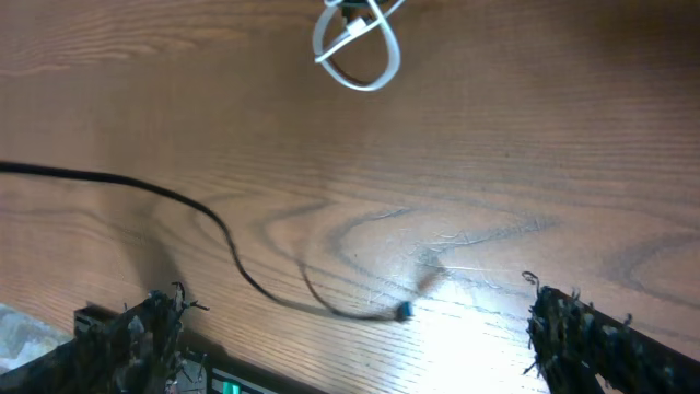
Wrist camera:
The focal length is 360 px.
Q: How distant is the surface at (325, 80) from the surface at (584, 315)?
A: 12.9 in
Q: Taking depth into account, what's the distance between the surface at (603, 178) and the surface at (410, 332)?
A: 7.9 in
Q: What's the distance to the surface at (458, 92) from the camera position?
A: 11.9 in
Q: Depth estimate for the surface at (325, 80), please.
A: 14.2 in
Q: Let me know the depth of the surface at (556, 71).
A: 10.6 in
Q: Who's farther from the camera here, the surface at (603, 178) or the surface at (410, 332)?
A: The surface at (410, 332)
Q: The surface at (551, 329) closer than 4.3 in to the lens? Return a boolean.
A: True
Q: How far off is the surface at (584, 315) from whoever took this picture?
A: 3.0 in
